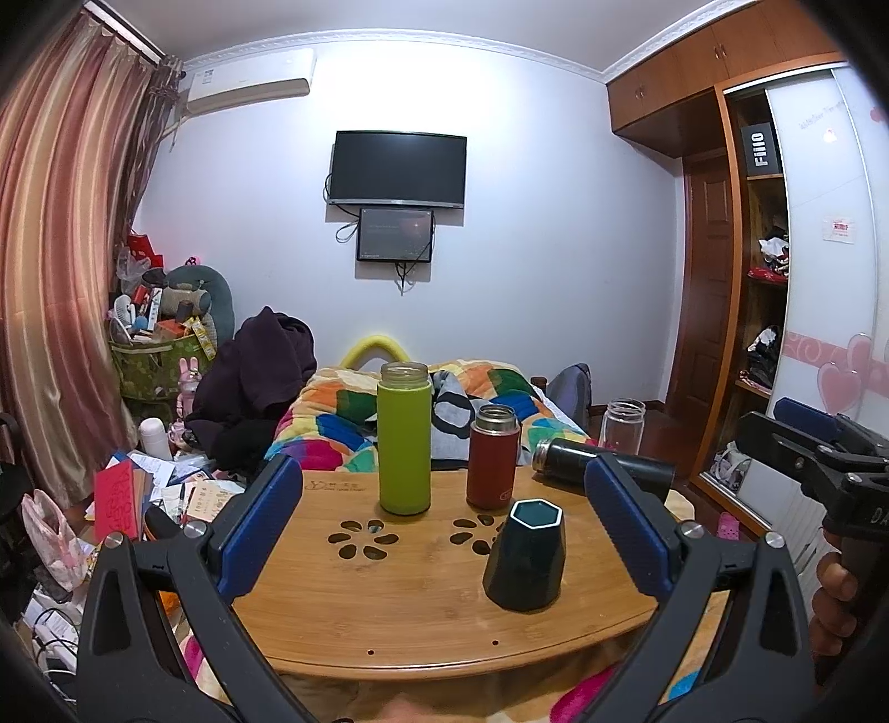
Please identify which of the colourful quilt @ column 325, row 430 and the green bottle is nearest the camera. The green bottle is closer to the camera.
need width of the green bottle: That'd be about 0.060 m.
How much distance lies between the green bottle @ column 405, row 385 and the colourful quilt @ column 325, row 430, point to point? I get 0.524 m.
